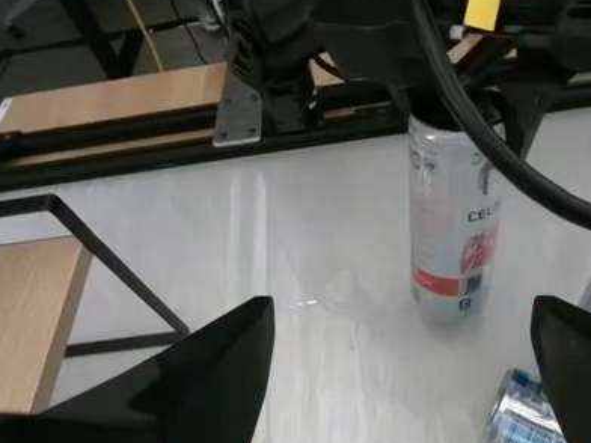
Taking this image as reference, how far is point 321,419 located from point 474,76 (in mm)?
250

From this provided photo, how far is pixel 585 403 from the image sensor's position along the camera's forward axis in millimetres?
78

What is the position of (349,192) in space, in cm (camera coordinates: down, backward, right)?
(-2.8, -46.4, 5.2)

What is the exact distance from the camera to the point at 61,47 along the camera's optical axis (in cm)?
245.6

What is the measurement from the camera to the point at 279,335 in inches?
15.36

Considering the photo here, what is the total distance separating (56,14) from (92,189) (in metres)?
2.57

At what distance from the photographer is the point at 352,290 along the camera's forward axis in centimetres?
40.0

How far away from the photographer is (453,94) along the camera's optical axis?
15.0 centimetres

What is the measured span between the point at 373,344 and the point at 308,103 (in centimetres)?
25.0

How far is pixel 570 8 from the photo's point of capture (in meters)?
0.18

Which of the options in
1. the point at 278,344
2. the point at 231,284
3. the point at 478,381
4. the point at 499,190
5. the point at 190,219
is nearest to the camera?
the point at 499,190

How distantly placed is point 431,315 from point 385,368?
0.05 meters

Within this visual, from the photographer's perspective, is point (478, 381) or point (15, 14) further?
point (15, 14)

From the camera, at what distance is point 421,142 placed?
0.26 m

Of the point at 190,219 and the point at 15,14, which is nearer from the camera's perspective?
the point at 190,219

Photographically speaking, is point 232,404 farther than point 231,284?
No

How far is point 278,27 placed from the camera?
16.10 inches

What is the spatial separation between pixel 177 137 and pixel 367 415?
1.198ft

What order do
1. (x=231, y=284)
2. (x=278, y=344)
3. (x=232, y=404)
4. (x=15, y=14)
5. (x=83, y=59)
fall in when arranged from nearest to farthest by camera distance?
(x=232, y=404)
(x=278, y=344)
(x=231, y=284)
(x=83, y=59)
(x=15, y=14)

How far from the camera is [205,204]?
0.49 m

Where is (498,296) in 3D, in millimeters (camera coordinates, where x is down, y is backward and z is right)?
(59, -366, 159)

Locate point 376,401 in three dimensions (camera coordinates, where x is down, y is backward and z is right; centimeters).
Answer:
(12.9, -34.1, 5.8)

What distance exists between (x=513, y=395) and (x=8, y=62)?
278.4 centimetres
